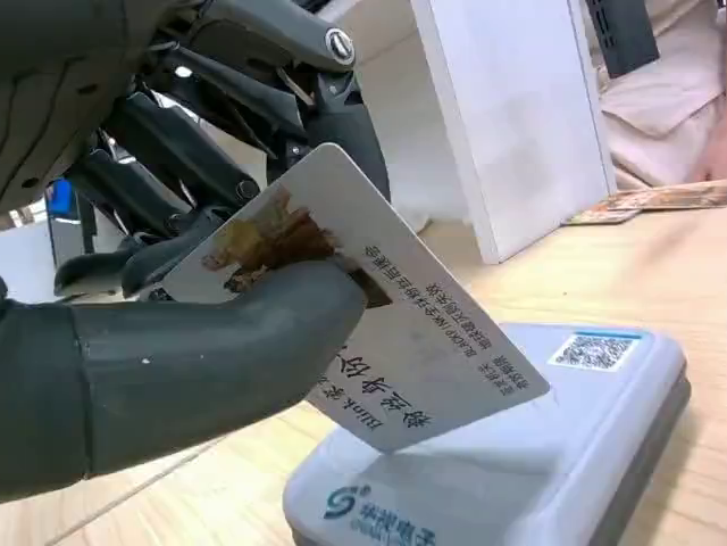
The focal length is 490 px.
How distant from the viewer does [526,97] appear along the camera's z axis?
413mm

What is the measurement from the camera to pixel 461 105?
1.199 ft

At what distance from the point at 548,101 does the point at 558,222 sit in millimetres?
103

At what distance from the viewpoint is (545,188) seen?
16.81 inches

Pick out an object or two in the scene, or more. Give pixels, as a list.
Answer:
- light grey sensor box [517,454]
- white printed card [370,312]

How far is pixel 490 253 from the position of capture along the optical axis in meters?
0.395

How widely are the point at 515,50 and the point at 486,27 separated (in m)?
0.035

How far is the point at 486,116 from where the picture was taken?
0.383m

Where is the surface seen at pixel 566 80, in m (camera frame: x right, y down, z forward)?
(0.178, -0.170, 0.447)

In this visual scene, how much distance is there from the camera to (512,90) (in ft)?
1.323

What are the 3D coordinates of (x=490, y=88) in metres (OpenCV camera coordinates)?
(0.097, -0.142, 0.386)

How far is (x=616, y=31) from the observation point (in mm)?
305

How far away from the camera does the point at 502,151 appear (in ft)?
1.294

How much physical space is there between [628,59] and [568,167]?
0.144 meters
